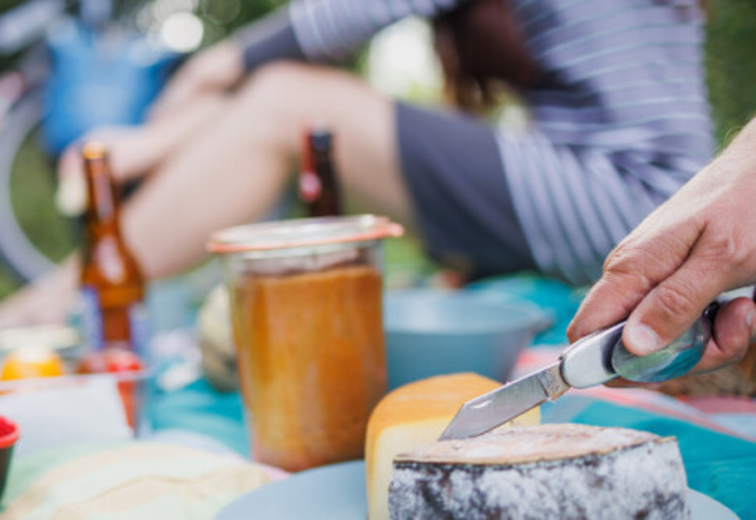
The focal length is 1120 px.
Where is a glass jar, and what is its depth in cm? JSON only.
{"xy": [309, 333], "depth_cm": 67.5}
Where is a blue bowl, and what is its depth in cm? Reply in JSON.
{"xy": [455, 333], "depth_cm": 75.6}
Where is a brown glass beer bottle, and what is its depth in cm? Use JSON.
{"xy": [108, 265], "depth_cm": 93.1}
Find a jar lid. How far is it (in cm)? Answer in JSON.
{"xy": [303, 234], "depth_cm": 67.1}
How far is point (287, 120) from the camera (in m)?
1.12
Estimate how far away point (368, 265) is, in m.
0.69
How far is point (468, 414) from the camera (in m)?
0.57
